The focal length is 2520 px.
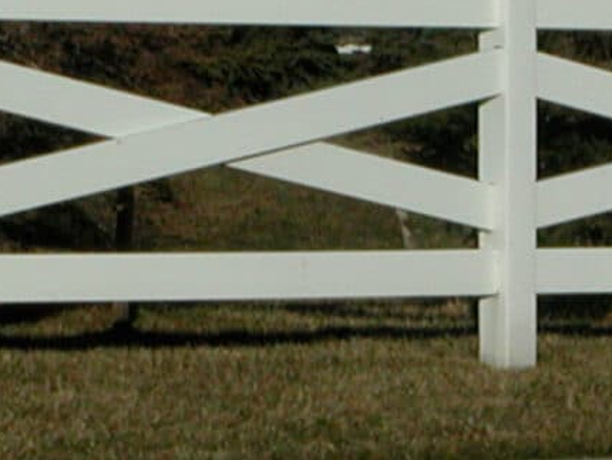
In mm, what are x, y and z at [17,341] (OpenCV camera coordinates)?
(-1333, 514, 11793)

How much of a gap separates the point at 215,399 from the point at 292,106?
124cm

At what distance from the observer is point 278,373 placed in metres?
10.5

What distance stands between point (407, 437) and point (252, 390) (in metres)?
1.04

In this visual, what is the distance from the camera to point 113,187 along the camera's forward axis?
395 inches

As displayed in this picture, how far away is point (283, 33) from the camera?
26456mm

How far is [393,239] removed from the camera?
22.5 meters

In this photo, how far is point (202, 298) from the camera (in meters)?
10.1

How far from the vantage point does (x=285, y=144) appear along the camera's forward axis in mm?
10211

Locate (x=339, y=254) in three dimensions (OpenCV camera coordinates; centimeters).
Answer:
(14, 10, 1033)

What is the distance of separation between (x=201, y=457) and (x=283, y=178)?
1964mm

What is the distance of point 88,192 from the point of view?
33.0ft

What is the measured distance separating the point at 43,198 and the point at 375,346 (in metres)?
1.92

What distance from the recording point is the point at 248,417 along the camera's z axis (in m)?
9.50

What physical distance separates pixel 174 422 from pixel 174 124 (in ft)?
4.37

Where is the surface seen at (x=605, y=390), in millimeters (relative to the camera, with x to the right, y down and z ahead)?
(1212, 652, 10174)

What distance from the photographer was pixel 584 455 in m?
9.05

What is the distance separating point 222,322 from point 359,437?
12.3 feet
